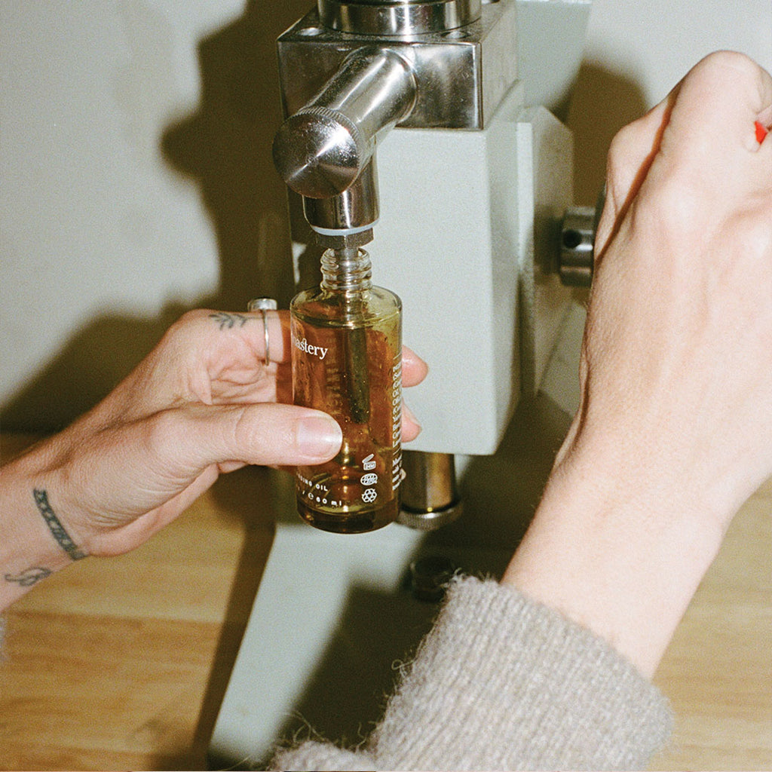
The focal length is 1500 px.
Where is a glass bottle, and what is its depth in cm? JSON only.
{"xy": [350, 393], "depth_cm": 53.7}
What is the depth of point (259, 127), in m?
0.747
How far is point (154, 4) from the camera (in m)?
0.724
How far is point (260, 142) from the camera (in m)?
0.753
